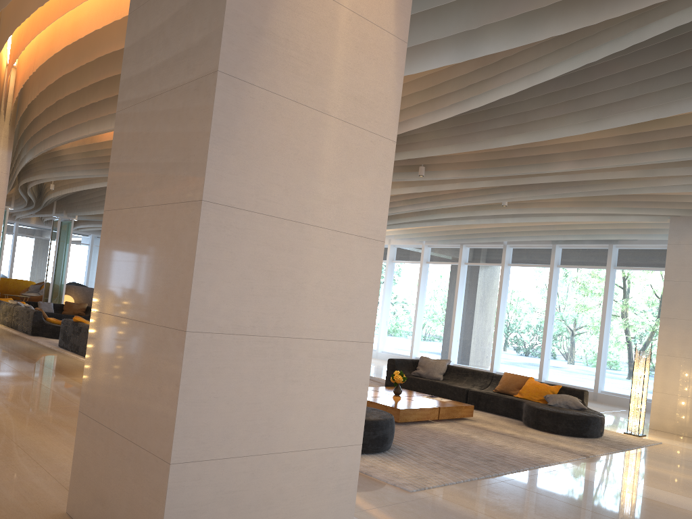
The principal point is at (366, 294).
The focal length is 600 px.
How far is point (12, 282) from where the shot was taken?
23266mm

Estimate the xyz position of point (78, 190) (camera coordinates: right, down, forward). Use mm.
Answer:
(-6942, -2497, 14409)

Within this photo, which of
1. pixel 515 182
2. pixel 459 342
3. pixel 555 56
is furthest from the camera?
pixel 459 342

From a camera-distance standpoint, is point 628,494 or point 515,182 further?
point 515,182

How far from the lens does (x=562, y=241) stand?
14.1 metres

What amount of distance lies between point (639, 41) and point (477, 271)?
1209 centimetres

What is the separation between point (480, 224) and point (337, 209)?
11.7 metres

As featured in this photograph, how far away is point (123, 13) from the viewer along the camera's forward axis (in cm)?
563

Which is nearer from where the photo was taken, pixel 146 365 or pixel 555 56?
pixel 146 365

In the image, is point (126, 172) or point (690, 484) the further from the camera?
point (690, 484)

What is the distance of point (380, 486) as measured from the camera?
4975mm

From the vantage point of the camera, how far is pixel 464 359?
16.2 meters

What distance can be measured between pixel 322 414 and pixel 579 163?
5506mm

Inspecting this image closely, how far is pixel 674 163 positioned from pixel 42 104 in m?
8.64

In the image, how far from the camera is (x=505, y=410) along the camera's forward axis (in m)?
9.42

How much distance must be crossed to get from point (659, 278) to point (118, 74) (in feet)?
36.1

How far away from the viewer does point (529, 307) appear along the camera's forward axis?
14902 mm

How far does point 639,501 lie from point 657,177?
441 cm

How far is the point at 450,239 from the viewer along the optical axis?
16461mm

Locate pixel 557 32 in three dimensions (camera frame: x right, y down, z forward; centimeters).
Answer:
(133, -182, 418)

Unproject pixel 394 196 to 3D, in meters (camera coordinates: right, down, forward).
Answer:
(0.57, -1.95, 12.01)

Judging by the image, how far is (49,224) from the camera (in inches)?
1042

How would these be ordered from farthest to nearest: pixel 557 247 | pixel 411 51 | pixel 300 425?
pixel 557 247, pixel 411 51, pixel 300 425
